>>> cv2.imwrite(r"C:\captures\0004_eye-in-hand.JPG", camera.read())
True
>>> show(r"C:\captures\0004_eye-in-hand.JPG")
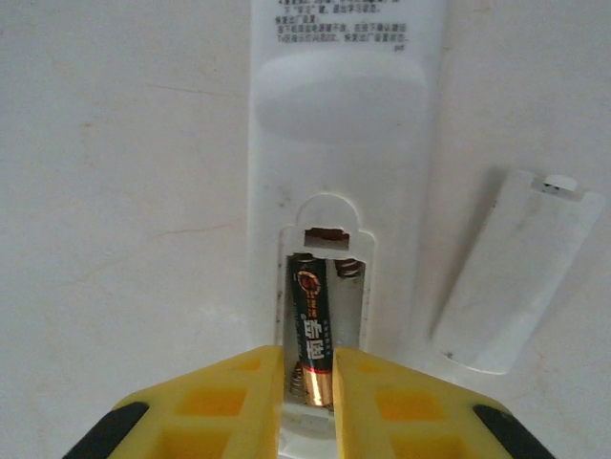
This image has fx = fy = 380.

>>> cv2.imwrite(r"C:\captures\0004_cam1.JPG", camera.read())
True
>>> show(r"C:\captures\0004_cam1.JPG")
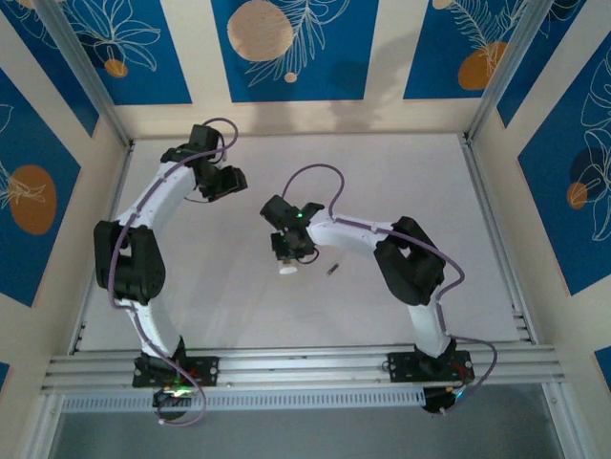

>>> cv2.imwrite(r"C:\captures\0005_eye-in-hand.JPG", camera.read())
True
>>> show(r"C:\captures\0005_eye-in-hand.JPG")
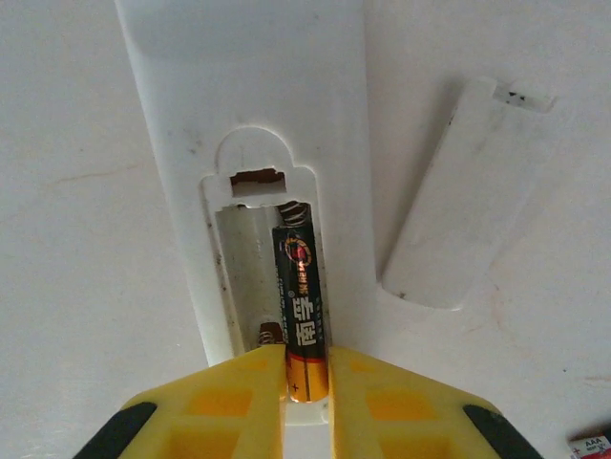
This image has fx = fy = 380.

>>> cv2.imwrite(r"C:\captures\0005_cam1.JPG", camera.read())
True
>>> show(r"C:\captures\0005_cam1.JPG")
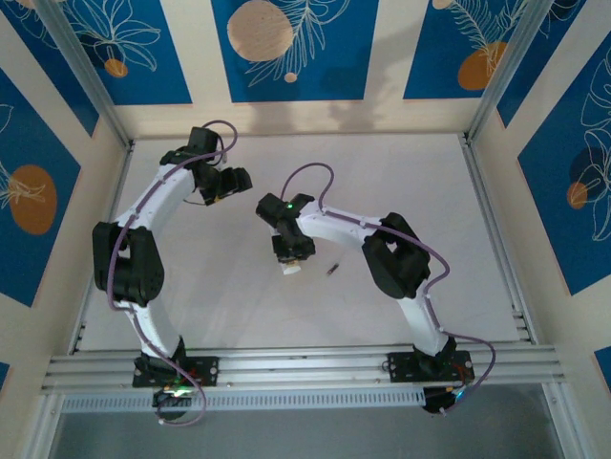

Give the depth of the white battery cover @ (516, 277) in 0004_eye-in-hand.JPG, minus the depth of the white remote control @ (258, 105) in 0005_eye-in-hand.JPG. 30 mm
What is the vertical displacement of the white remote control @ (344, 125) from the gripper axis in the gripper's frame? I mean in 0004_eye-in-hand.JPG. up 53 mm
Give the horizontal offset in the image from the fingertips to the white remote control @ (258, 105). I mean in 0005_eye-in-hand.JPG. left 10 mm
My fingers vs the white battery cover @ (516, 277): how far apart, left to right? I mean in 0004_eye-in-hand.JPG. right 58 mm
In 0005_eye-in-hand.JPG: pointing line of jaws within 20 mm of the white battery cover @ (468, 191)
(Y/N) N
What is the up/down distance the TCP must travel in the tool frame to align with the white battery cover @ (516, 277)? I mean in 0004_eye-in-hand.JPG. up 13 mm
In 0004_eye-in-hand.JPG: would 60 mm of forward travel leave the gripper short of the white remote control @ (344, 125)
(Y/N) N
